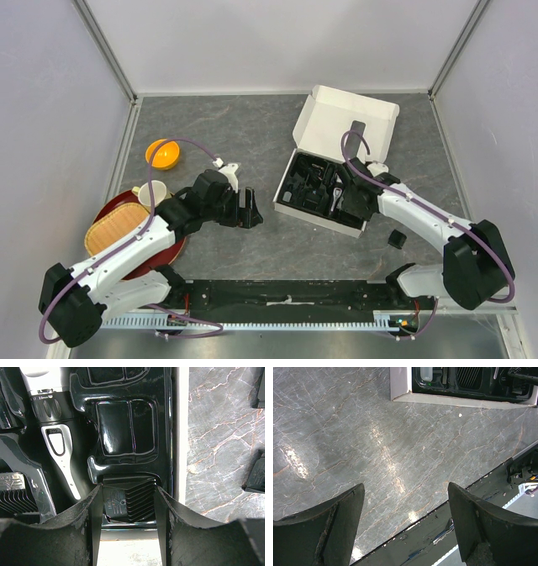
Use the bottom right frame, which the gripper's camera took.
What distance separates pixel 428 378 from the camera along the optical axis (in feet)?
0.667

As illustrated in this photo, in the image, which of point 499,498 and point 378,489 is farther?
point 499,498

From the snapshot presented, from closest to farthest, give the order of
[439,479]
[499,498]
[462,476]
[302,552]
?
[302,552] → [439,479] → [462,476] → [499,498]

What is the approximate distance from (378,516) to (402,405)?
0.597 feet

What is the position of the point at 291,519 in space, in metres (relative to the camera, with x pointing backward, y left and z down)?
(-0.073, 0.053, 0.024)

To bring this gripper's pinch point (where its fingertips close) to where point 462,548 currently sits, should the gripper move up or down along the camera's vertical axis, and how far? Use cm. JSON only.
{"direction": "down", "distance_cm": 3.7}

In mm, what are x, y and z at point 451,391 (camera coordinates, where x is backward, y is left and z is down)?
(-221, -59, -104)

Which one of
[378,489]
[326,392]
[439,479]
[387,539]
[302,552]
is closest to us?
[302,552]

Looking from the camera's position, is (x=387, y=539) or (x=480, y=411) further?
(x=480, y=411)

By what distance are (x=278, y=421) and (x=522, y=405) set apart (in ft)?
1.281

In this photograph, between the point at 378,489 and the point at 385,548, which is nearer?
the point at 378,489

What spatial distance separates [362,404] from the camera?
225 mm

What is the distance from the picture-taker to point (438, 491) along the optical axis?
31.7 cm

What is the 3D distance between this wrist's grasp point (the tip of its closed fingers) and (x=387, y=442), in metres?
0.121

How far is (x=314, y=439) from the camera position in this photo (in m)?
0.207

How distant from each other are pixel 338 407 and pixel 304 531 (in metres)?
0.189

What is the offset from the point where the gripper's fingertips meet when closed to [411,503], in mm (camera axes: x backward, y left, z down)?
(-145, -8, 47)

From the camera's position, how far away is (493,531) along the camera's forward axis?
2.81 inches

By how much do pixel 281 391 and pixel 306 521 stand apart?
18.9cm

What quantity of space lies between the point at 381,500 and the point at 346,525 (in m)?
0.160

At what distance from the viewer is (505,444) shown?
1.253 feet

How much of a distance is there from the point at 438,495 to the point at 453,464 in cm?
6.9

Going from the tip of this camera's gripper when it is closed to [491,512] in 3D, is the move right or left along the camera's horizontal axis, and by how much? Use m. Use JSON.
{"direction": "right", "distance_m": 0.044}

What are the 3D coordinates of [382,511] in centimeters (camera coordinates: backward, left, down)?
(-27.1, 4.2, 7.4)

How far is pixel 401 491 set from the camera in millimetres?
280

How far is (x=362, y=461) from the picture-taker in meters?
0.241

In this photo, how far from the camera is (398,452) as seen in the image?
0.264m
